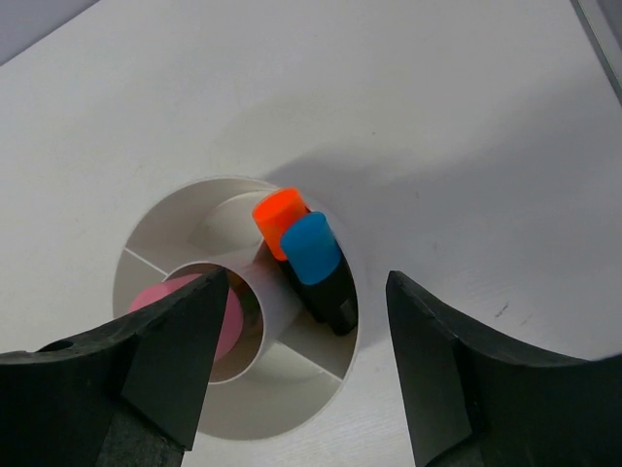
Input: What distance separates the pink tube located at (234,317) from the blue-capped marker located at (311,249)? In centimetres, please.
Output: They're about 4.7 centimetres apart.
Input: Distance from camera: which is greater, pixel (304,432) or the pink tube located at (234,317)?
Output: I think pixel (304,432).
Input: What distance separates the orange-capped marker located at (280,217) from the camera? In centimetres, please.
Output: It's about 18.5 centimetres away.
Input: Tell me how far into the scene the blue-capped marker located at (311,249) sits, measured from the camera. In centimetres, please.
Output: Looks like 18.3 centimetres.
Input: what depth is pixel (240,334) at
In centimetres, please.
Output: About 18.0 centimetres.
